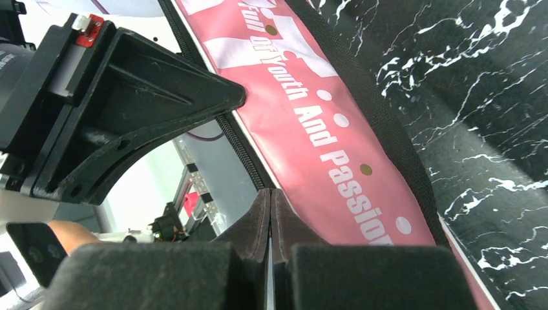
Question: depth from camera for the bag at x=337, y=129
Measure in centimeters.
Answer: ~18.8 cm

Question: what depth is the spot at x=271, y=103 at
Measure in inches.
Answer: ~7.4 in

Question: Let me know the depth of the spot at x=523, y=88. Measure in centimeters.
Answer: ~24.9 cm

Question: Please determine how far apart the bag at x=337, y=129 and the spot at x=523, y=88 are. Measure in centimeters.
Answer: ~19.7 cm

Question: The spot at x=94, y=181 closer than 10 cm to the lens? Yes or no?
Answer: no

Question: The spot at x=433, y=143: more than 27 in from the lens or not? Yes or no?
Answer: no

